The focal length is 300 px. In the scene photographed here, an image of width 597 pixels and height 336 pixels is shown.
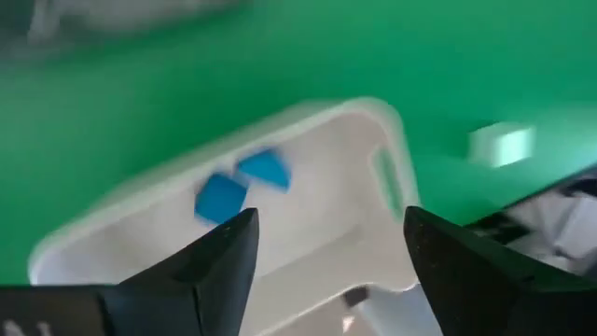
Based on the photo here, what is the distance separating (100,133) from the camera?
7.77 inches

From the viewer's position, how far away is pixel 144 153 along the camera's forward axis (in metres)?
0.210

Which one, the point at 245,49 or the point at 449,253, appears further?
the point at 245,49

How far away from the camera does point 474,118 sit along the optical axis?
283mm

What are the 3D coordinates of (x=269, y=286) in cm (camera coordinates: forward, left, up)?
(24.1, 2.6, -9.2)

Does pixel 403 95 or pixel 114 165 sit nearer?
pixel 114 165

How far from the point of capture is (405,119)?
26.2 centimetres

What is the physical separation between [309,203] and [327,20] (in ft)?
0.470

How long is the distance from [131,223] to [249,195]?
0.085m

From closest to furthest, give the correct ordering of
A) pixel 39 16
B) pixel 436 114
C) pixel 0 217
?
pixel 39 16, pixel 0 217, pixel 436 114

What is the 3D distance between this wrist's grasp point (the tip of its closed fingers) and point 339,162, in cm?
14.7

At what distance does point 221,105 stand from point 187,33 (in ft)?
0.162

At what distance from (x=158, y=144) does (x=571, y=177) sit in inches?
17.44

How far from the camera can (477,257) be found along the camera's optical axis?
2.62 inches

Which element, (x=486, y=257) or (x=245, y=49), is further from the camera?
(x=245, y=49)

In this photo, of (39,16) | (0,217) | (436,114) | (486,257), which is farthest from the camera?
(436,114)

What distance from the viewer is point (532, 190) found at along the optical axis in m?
0.344

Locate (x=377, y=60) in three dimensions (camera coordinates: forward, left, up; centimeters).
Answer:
(23.5, -6.0, 8.7)

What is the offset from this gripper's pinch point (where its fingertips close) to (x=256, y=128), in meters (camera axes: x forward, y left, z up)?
(0.116, 0.043, 0.051)

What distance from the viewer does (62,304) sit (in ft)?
0.115

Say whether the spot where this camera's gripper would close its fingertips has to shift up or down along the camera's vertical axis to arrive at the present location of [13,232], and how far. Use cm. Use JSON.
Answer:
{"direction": "down", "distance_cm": 2.3}

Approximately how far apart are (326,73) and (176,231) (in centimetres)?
16.6

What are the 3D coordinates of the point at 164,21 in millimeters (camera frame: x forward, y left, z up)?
(186, 85, 92)

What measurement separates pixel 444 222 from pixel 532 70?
28.6cm

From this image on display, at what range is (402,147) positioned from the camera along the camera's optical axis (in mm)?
271

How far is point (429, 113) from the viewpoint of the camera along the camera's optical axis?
267 mm

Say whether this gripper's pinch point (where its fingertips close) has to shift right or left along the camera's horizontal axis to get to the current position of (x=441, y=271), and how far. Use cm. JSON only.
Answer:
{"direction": "right", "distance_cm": 2.7}
